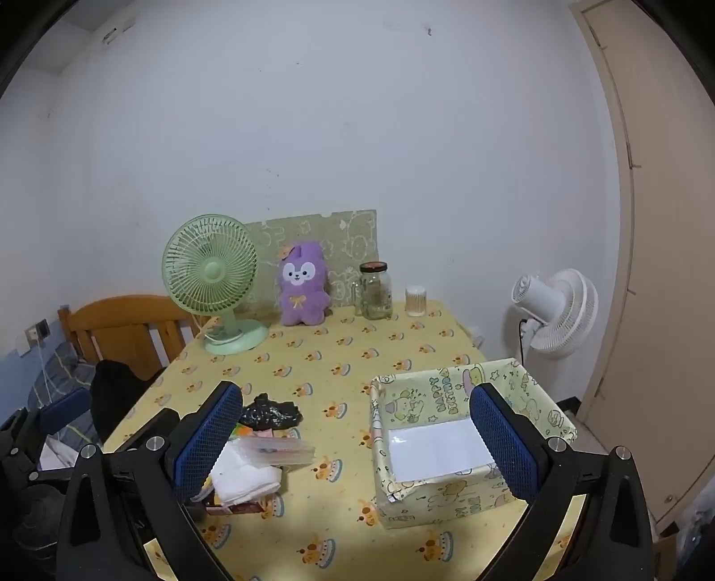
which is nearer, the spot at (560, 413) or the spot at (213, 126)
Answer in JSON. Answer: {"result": "spot at (560, 413)"}
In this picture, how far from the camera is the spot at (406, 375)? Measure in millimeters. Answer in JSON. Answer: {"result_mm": 313}
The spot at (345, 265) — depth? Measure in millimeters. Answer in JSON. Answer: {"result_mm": 782}
